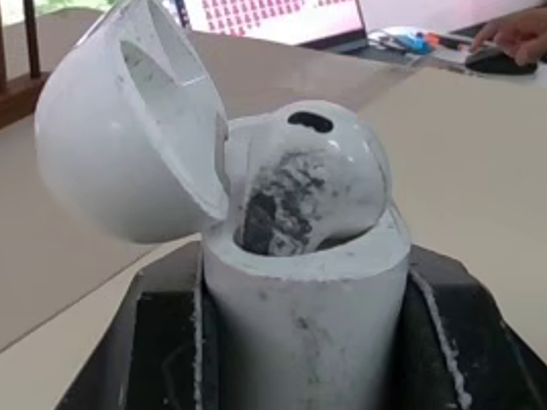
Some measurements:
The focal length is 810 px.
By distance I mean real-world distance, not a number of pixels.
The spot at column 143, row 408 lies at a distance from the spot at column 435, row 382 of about 2.5cm.
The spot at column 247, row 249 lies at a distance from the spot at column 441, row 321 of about 1.9cm.
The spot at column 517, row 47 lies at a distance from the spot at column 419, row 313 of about 106.7cm.
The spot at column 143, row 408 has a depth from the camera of 6.5cm.
